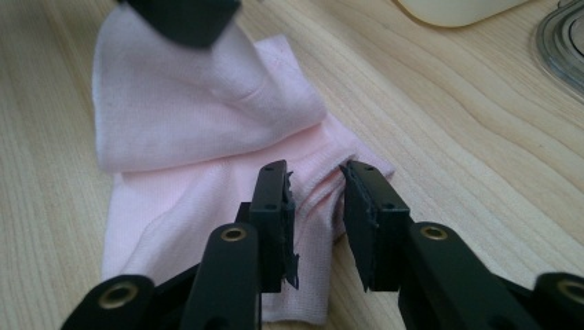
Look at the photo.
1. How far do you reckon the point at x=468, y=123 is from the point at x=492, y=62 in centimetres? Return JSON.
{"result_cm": 4.1}
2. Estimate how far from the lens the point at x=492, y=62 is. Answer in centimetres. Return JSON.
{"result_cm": 14.6}
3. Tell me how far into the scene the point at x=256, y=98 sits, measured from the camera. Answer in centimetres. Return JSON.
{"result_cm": 8.8}
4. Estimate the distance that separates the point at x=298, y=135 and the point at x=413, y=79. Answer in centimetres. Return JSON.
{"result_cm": 7.0}
